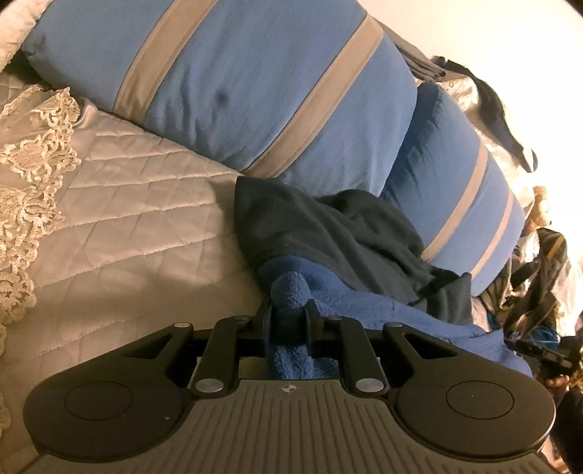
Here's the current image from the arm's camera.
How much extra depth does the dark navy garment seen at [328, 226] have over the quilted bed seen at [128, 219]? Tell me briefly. Just about 9.6 centimeters.
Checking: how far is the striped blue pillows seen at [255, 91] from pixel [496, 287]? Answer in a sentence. That's roughly 85.4 centimeters.
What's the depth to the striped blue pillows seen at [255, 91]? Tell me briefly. Estimated at 27.4 centimeters.
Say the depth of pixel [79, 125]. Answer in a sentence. Its depth is about 20.3 centimeters.
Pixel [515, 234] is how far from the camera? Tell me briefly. Approximately 59.4 centimeters.
